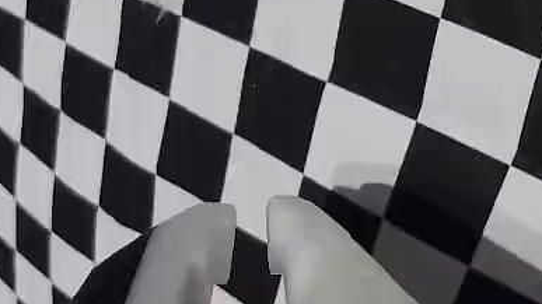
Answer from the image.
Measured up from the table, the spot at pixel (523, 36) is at 0 mm.
